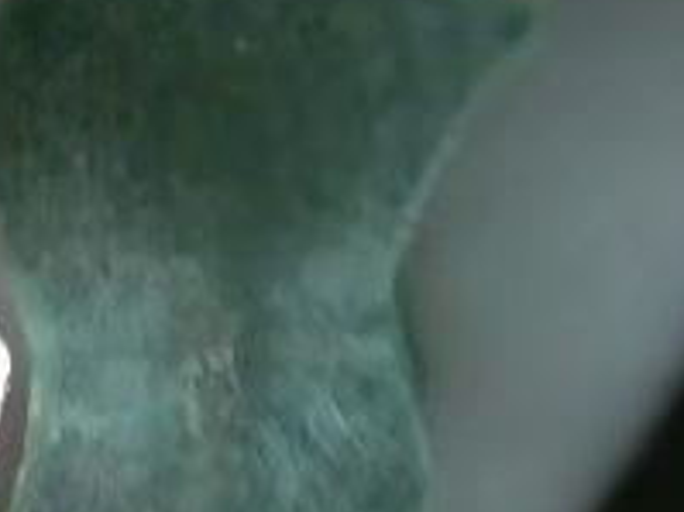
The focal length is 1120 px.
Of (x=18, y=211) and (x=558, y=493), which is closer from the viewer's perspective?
(x=18, y=211)

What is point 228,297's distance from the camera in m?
0.157

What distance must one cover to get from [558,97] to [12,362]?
9.6 centimetres

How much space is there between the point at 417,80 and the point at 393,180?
1.4 cm

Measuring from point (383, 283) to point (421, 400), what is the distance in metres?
0.032

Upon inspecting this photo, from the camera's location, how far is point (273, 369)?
0.163 metres

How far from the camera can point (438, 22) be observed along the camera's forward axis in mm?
154

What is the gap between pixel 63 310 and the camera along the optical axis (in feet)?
0.506

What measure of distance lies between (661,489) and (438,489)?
0.039 metres

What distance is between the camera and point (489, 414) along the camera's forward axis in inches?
7.61

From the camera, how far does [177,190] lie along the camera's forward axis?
0.497 ft

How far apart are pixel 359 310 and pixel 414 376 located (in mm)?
28

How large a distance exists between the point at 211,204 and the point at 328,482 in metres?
0.047

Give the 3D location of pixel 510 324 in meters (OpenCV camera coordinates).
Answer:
(0.028, 0.012, 0.190)

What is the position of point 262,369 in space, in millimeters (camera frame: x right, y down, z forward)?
(-12, 17, 162)

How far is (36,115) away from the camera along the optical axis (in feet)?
0.480

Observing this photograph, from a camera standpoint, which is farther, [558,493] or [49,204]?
[558,493]

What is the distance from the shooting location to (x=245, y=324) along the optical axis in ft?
0.523

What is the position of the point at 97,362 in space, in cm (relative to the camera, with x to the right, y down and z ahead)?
(-3.5, 1.5, 15.6)

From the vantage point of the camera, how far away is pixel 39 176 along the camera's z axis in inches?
5.84
